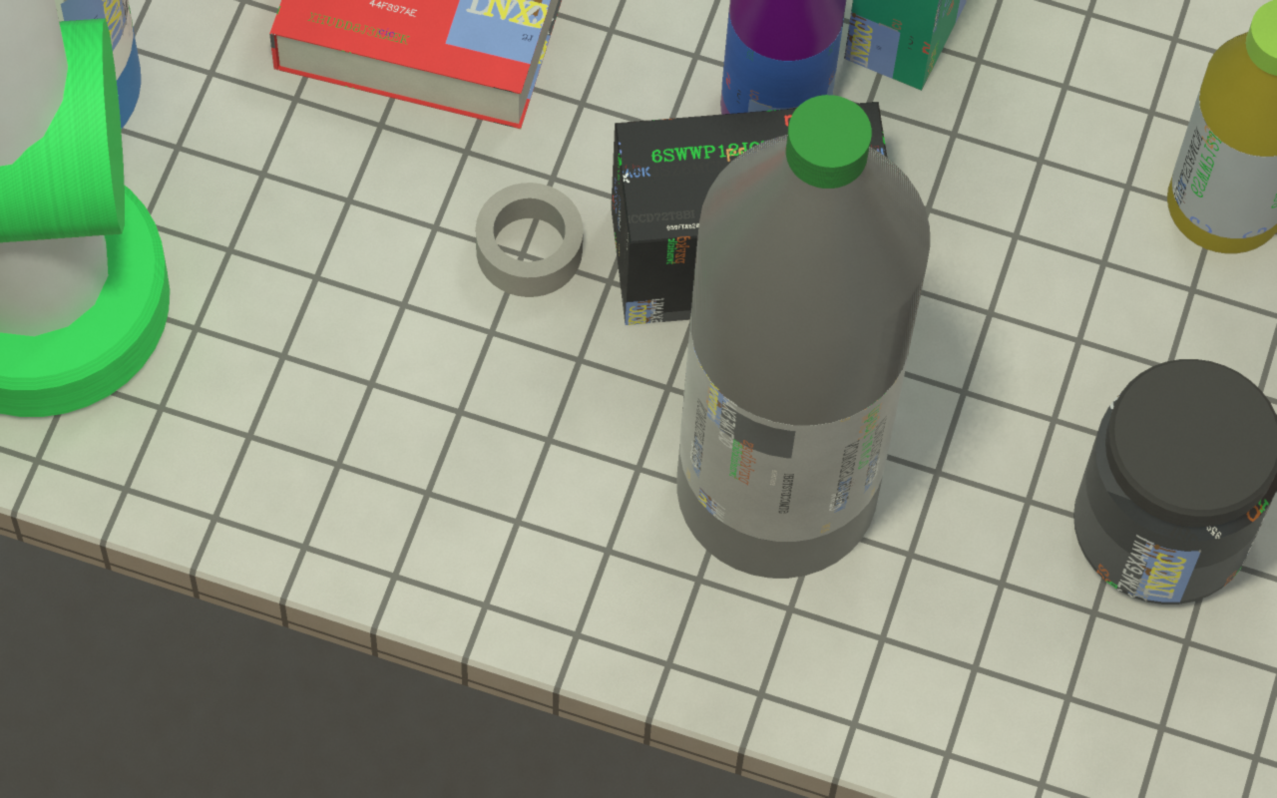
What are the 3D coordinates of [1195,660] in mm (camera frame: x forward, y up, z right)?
(1588, -112, 238)

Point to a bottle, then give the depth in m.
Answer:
(798, 343), 1.395 m

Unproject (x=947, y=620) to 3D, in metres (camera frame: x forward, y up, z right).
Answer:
(1.593, -0.095, 0.132)

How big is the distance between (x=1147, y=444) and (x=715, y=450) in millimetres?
178

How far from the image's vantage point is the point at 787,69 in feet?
5.32

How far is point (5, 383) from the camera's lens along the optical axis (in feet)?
5.23

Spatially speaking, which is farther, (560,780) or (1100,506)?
(560,780)

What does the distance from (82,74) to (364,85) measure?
243 mm

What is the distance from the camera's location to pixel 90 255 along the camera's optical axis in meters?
1.58

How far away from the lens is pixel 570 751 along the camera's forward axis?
2.49 m

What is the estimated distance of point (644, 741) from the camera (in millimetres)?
1592

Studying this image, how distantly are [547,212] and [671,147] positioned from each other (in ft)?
0.29

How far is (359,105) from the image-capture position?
169.5cm

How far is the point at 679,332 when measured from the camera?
1649 mm

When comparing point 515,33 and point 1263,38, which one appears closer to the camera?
point 1263,38

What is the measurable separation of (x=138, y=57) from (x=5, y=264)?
0.18m

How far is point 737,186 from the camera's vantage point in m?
1.39
